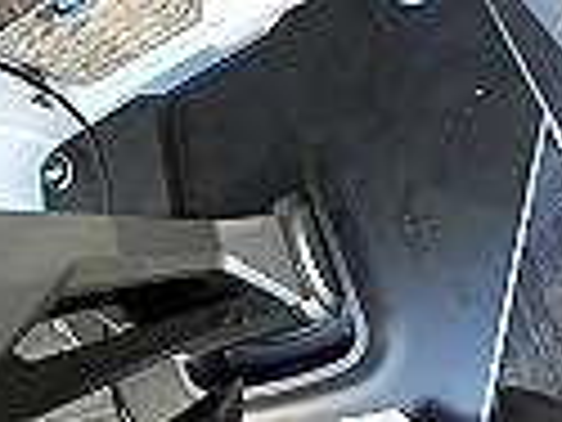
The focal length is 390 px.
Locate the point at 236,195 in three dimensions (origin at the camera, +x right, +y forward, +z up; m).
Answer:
(-0.056, 0.507, 0.020)

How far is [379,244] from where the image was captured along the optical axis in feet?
1.297

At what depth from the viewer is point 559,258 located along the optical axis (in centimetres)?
58.8

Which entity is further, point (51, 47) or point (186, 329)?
point (51, 47)

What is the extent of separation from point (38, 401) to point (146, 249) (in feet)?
0.260

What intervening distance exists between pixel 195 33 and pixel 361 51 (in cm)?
43.9

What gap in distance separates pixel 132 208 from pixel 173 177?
0.070 m

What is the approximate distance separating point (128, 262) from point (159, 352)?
49mm

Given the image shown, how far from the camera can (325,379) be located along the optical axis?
394 millimetres

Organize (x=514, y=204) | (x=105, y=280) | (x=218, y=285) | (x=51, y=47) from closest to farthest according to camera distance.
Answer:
(x=105, y=280) → (x=218, y=285) → (x=514, y=204) → (x=51, y=47)

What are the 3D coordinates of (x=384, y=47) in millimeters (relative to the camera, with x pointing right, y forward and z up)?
(114, 429, 181)

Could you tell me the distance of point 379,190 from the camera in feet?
1.328

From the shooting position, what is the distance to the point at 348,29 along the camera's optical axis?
452 millimetres

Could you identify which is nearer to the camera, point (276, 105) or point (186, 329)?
point (186, 329)

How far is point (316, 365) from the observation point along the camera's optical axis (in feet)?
1.274

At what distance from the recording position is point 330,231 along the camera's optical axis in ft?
1.261

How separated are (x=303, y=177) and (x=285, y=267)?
175mm

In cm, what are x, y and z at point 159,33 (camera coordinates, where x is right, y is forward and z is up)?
(-22.4, 74.6, 33.0)

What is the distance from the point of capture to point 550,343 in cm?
58.7

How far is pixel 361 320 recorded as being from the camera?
0.368 metres

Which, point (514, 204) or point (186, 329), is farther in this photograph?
point (514, 204)

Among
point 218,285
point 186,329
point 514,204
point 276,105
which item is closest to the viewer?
point 186,329

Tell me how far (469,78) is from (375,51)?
0.351 ft
